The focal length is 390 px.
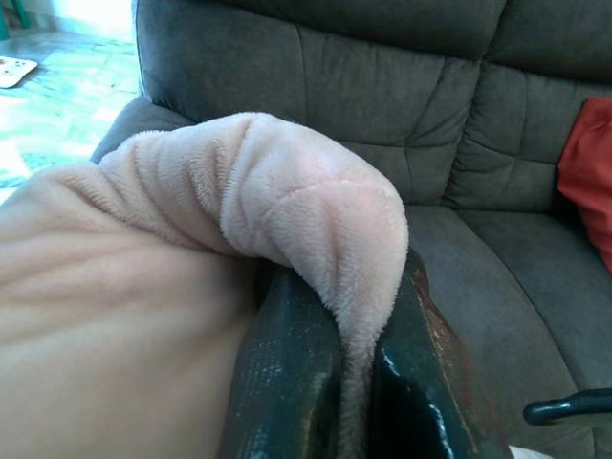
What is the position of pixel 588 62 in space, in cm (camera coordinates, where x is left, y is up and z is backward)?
(-62.1, 35.7, -85.0)

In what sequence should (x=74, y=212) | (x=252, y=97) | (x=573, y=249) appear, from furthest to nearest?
(x=573, y=249)
(x=252, y=97)
(x=74, y=212)

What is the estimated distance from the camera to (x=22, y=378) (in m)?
0.071

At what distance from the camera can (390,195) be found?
69 millimetres

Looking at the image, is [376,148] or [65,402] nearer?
[65,402]

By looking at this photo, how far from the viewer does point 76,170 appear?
100mm

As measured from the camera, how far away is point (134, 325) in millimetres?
87

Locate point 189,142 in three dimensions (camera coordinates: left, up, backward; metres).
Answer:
(0.027, 0.019, -0.088)

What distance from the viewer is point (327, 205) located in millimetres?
64

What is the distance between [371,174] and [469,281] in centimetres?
65.5

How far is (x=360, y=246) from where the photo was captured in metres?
0.061

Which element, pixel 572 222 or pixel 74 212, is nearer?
pixel 74 212

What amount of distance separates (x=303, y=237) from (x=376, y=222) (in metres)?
0.012

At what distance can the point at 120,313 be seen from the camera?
0.286 feet

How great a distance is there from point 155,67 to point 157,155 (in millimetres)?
664

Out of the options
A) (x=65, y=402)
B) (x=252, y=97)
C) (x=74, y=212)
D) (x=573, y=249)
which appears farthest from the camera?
(x=573, y=249)

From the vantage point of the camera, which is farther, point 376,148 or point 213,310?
point 376,148

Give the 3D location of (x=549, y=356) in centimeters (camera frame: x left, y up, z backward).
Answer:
(-37.9, -20.5, -59.9)

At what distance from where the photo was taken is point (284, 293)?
0.068 m

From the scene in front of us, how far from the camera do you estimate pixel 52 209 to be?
0.093 meters

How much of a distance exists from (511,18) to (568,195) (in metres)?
0.409

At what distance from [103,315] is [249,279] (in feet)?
0.110

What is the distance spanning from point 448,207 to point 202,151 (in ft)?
2.945
